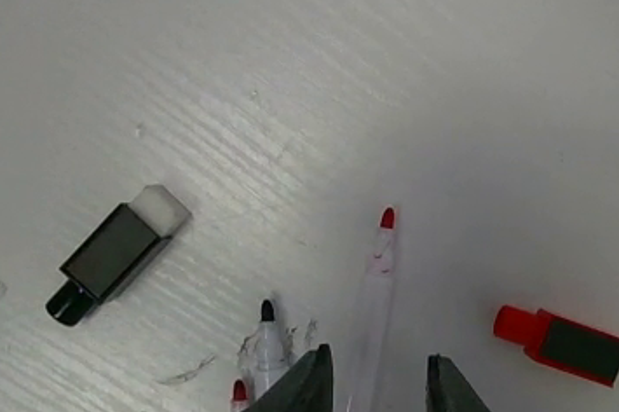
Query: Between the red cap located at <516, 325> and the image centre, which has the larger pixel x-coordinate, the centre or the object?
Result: the object
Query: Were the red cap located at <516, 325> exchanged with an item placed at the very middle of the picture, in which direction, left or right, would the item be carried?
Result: right
